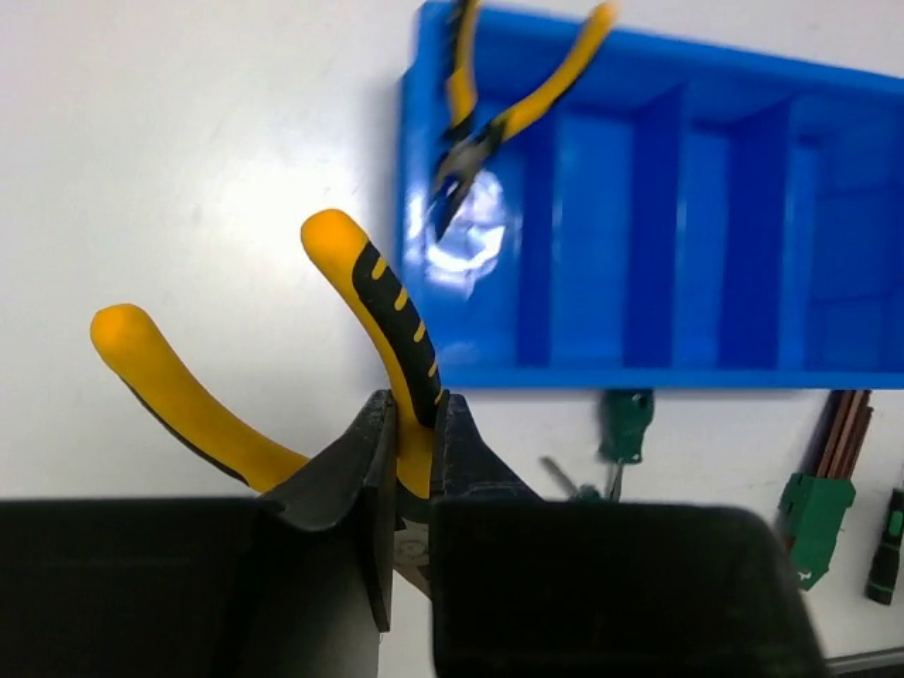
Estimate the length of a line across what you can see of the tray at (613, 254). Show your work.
Actual size ≈ 19.4 cm
Opposite edges: (650, 385), (651, 35)
Size in pixels = sqrt((651 - 650)^2 + (385 - 35)^2) = 350 px
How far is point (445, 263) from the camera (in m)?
0.363
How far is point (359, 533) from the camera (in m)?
0.061
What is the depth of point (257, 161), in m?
0.336
